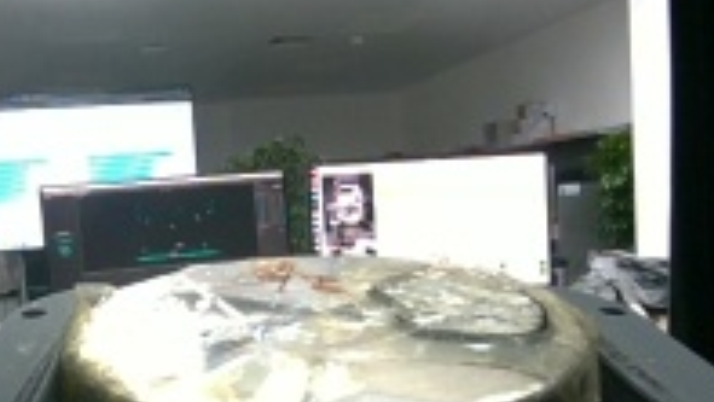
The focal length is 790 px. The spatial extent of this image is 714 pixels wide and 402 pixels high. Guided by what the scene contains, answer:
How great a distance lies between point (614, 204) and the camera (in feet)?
15.781

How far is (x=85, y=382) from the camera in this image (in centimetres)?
7.4

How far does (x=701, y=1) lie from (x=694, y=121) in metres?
0.172

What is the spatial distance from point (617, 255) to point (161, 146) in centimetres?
328.2

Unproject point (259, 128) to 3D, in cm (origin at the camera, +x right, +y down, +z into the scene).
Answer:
(-80.1, -57.3, 638.5)

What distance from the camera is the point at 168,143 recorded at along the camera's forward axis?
468.9cm

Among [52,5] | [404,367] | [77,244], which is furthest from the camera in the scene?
[52,5]

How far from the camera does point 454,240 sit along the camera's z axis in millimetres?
1886

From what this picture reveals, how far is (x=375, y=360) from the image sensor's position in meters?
0.076

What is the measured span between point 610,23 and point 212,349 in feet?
18.956

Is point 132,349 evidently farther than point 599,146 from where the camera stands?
No

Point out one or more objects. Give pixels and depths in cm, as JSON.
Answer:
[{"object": "lid", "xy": [328, 396], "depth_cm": 6.8}]

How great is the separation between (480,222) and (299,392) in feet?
6.009

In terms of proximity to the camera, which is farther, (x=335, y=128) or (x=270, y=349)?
(x=335, y=128)

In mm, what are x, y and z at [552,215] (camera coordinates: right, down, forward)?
(438, 39, 1877)

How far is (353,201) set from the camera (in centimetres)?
194.4

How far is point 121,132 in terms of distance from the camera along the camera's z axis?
4.574m

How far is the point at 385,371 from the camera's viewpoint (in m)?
0.073
